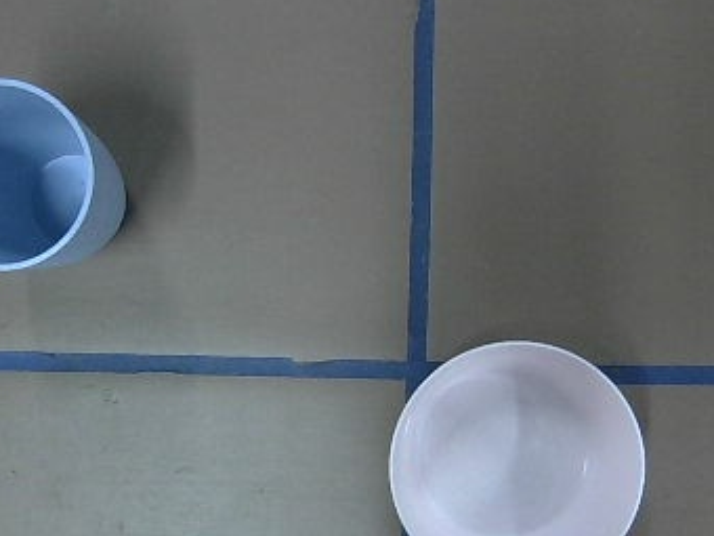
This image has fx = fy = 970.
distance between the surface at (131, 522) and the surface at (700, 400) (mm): 297
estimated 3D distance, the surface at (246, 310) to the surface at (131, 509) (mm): 120
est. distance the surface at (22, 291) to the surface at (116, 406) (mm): 77
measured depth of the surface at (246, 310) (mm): 497
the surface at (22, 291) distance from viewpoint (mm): 498
